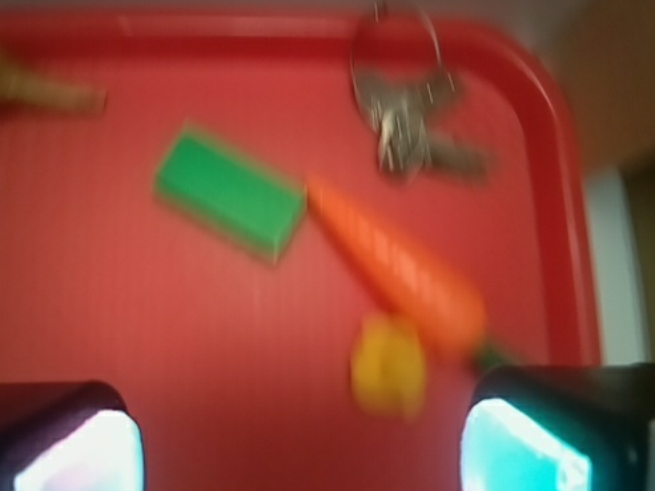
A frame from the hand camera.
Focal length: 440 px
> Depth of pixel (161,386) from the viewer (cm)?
approximately 18.9 cm
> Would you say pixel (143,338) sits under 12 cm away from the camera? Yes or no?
no
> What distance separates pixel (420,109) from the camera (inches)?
approximately 9.1 in
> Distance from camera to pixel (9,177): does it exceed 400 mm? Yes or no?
no
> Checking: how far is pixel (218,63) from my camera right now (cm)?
approximately 21.8 cm
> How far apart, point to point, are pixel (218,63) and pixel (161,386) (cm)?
approximately 16.0 cm
